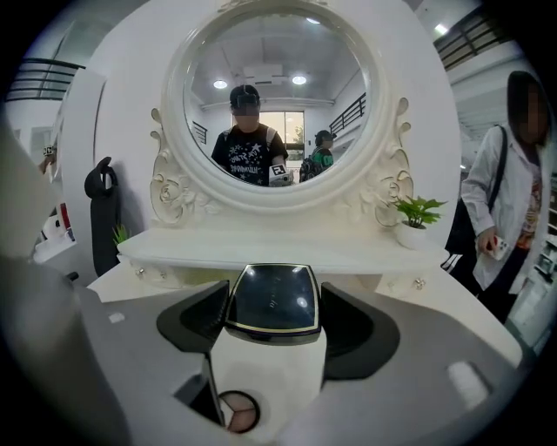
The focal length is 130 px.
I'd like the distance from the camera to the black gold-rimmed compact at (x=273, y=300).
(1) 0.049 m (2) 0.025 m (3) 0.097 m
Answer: (3)
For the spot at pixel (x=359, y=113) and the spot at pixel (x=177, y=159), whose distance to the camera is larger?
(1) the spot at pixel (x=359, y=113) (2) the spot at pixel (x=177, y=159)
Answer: (1)
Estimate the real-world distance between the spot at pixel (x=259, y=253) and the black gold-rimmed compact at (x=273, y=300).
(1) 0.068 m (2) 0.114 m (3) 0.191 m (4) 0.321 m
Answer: (2)
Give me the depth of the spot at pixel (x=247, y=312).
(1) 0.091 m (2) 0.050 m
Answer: (1)
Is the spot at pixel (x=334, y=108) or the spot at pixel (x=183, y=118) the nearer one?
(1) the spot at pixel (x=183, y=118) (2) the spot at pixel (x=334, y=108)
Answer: (1)
